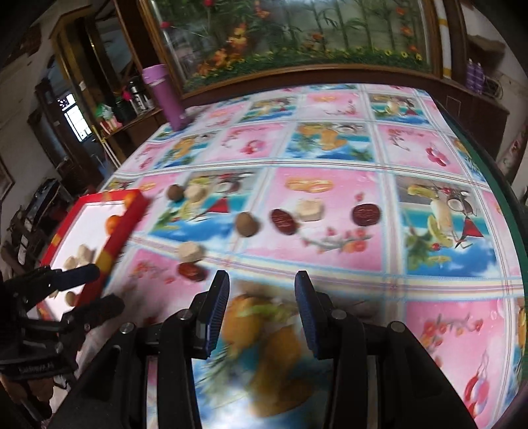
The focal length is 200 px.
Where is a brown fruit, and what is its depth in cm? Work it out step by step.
Position in the image: (283, 221)
Edge pixels: (275, 209), (292, 234)
Size in the image = √((292 - 275)² + (234 - 209)²) = 30 px
Actual size ≈ 2.8 cm
Depth = focal length · actual size / size in the image = 200 · 2.8 / 30 = 18.7 cm
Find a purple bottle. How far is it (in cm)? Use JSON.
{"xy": [156, 75], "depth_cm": 37.1}
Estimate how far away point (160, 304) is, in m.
0.164
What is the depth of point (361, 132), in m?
0.267
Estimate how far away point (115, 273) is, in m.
0.206
